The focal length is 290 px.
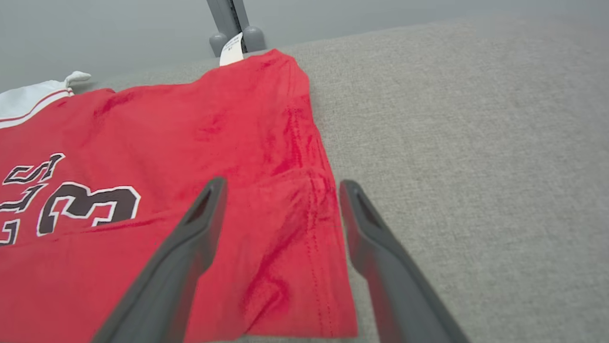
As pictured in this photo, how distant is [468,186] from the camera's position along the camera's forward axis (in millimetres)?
183

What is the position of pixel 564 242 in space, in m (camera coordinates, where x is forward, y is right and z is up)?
(0.160, 0.142, -0.039)

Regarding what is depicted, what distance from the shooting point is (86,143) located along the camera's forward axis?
0.242 metres

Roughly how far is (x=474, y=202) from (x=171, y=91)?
26.9cm

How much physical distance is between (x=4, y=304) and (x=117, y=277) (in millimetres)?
82

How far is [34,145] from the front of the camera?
0.254 m

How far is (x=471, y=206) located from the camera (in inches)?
6.92

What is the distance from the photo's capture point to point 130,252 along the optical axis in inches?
6.79

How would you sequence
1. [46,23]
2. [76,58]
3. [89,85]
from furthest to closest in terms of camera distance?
1. [76,58]
2. [46,23]
3. [89,85]

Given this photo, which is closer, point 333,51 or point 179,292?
point 179,292

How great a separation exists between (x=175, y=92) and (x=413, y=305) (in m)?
0.277

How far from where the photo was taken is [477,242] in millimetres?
164

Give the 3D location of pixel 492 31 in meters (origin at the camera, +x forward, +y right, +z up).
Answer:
(0.278, 0.179, 0.133)

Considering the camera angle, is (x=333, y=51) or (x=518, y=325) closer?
(x=518, y=325)

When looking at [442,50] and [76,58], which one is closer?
[442,50]

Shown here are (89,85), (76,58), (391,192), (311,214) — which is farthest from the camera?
(76,58)

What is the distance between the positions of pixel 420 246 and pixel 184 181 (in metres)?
0.159

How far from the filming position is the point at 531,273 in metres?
0.154

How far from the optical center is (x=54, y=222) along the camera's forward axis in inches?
7.51

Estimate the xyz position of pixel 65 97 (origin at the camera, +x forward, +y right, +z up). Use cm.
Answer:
(28.9, -25.8, 8.0)

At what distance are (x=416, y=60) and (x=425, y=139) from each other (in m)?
0.095

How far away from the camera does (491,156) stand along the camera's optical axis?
19.4 cm

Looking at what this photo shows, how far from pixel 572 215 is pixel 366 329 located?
136mm
